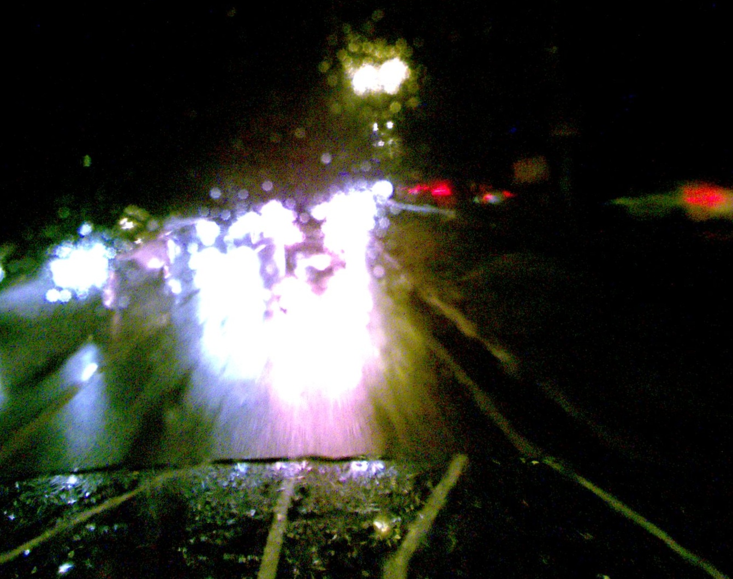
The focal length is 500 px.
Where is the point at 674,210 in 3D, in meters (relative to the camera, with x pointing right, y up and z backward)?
(9.37, 2.49, -16.49)

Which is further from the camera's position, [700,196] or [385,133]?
[385,133]

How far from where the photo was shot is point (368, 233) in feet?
65.1

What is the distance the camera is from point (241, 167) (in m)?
54.5

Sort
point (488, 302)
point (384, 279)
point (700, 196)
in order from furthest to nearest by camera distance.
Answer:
point (700, 196)
point (384, 279)
point (488, 302)

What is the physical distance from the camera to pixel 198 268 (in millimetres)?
12640

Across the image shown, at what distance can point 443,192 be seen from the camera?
216ft

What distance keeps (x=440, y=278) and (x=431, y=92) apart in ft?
24.2

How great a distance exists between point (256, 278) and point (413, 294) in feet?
12.4

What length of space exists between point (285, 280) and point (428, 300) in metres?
3.61

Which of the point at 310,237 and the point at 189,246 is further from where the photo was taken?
the point at 189,246

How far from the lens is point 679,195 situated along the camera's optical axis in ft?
53.8

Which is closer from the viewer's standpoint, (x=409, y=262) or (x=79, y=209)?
(x=409, y=262)

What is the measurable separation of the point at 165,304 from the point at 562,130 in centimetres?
713

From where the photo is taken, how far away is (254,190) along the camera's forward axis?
63.9m

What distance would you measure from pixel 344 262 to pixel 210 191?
5092cm

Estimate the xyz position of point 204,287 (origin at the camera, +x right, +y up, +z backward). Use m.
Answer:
(-3.17, 0.00, -9.62)

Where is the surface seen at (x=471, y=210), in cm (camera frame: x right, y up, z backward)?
(275, 206, -1336)

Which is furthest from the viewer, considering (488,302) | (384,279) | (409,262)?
(409,262)

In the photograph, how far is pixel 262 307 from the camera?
308 inches

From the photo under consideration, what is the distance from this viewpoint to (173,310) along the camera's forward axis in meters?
7.47

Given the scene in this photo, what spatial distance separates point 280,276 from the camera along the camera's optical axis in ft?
38.2

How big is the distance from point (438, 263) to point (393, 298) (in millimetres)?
2769
